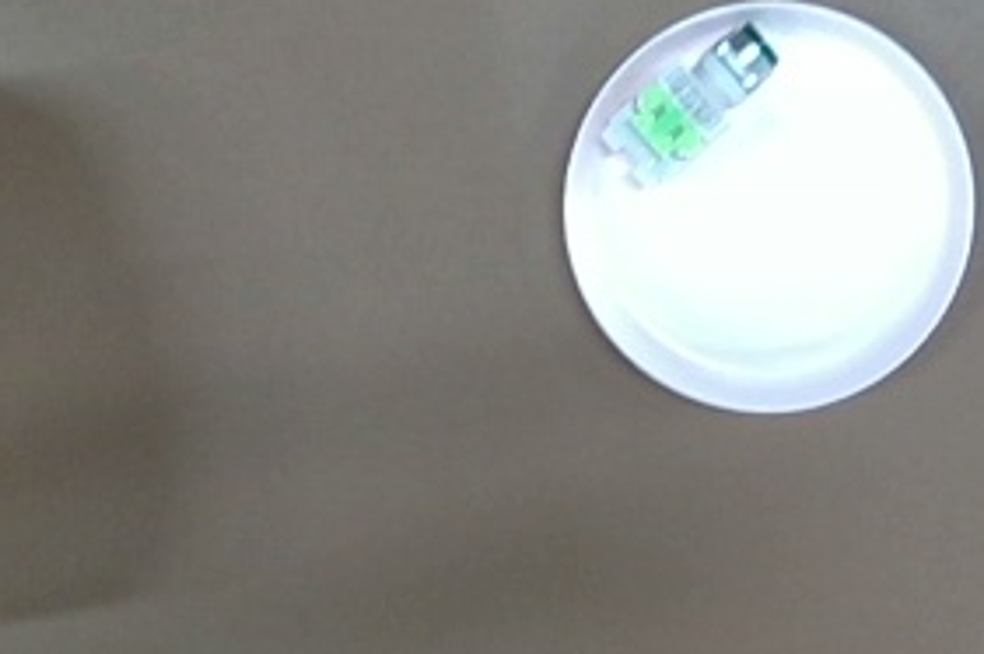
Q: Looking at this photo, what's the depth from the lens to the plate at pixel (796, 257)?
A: The depth is 62.9 cm.
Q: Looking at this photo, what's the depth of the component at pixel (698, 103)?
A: The depth is 59.4 cm.
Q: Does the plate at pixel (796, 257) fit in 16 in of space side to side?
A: yep
